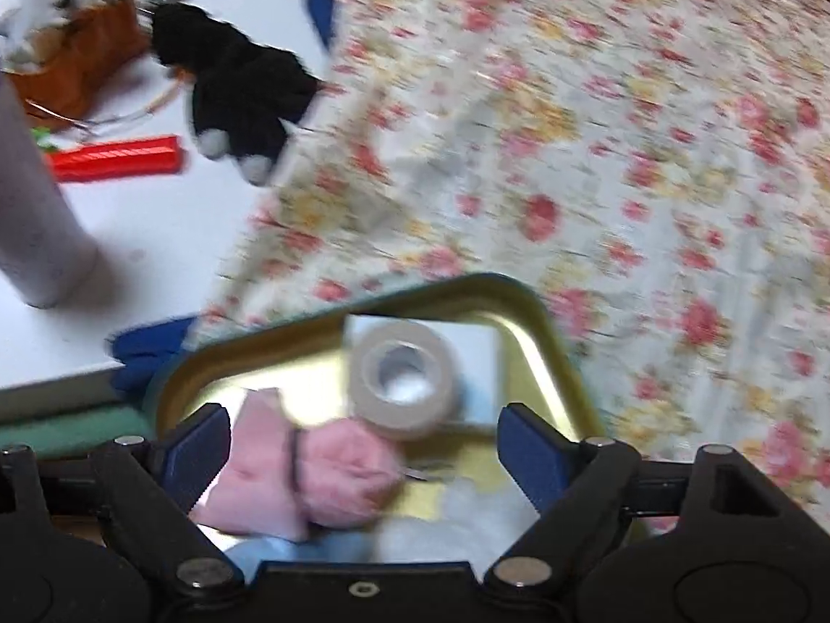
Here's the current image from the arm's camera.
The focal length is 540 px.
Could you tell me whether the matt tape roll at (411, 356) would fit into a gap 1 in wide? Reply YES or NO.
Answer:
NO
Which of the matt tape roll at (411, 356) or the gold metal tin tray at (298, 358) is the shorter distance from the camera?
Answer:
the matt tape roll
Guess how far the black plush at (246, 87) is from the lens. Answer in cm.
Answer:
36.3 cm
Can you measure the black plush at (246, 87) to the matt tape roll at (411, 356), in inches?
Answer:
9.8 in
